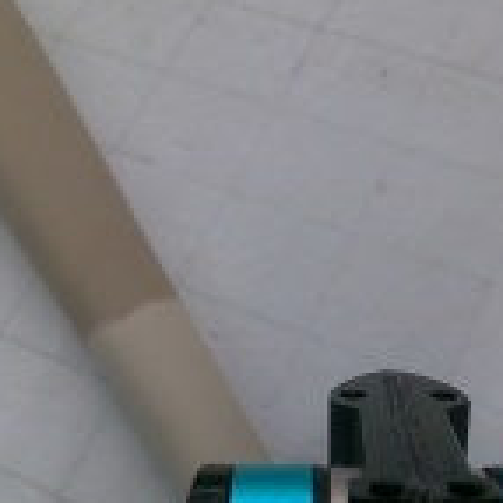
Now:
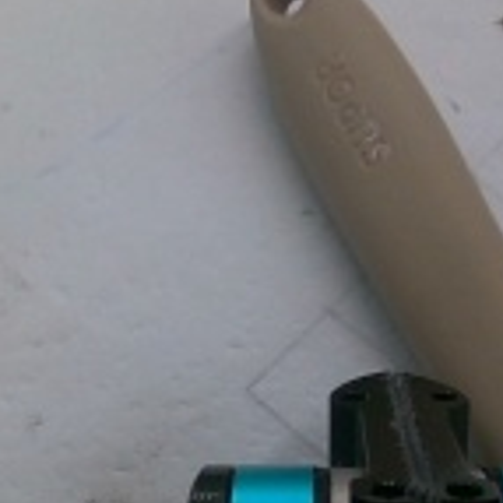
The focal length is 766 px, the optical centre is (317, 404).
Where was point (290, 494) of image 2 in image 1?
on the gripper
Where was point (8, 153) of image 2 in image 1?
out of view
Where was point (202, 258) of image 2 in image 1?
out of view
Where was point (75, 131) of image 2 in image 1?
out of view
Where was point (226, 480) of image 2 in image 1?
on the gripper
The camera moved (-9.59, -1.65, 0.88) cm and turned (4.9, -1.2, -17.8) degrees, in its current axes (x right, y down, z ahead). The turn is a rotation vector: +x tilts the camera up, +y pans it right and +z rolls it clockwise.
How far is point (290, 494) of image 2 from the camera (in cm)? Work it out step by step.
Same point in image 1: it moves with the camera, so can't triangulate
Depth ~ 7.8 cm
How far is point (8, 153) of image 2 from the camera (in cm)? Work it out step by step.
Same point in image 1: out of view, so can't triangulate
Depth ~ 13.9 cm
